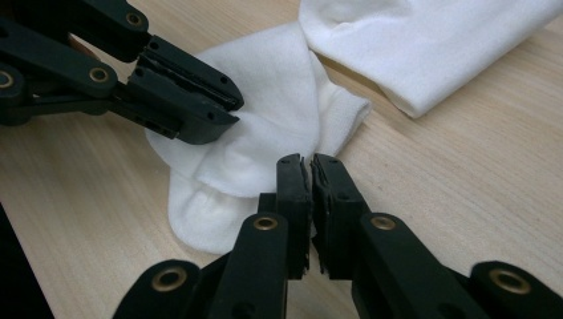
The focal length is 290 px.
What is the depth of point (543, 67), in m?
0.130
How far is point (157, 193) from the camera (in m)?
0.128
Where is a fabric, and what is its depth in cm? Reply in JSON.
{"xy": [302, 116], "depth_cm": 10.4}
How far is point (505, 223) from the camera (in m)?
0.103
